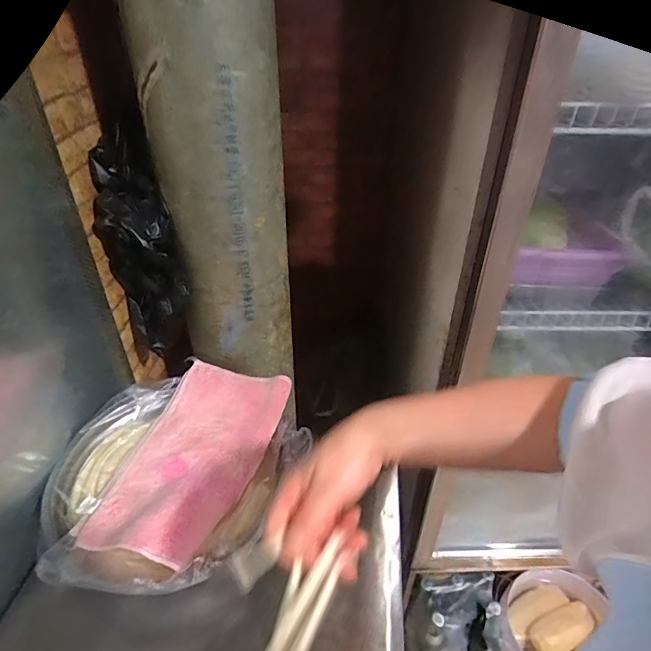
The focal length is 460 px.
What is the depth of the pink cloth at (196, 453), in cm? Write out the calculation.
Endpoints: (275, 376), (150, 561)
Physical size ≈ 25.8 cm
Apparent size = sqrt((275 - 150)^2 + (561 - 376)^2) = 223 px
Distance = focal length * physical size / apparent size = 460 * 25.8 / 223 = 53.2 cm
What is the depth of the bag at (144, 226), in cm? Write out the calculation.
Endpoints: (96, 144), (178, 333)
Physical size ≈ 28.0 cm
Apparent size = sqrt((178 - 96)^2 + (333 - 144)^2) = 206 px
Distance = focal length * physical size / apparent size = 460 * 28.0 / 206 = 62.5 cm
